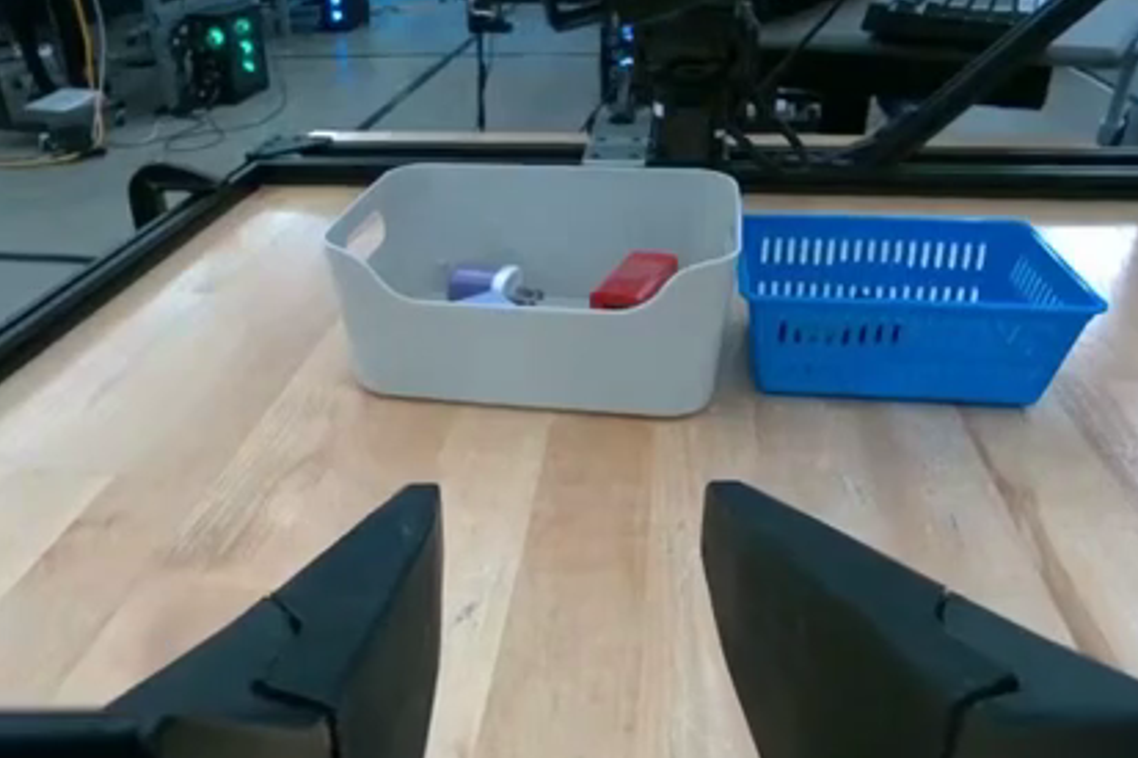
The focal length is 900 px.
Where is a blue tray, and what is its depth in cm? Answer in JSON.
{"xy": [910, 307], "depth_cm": 38.4}
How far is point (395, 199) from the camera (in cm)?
51.2
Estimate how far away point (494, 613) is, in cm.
31.3
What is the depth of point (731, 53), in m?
0.66
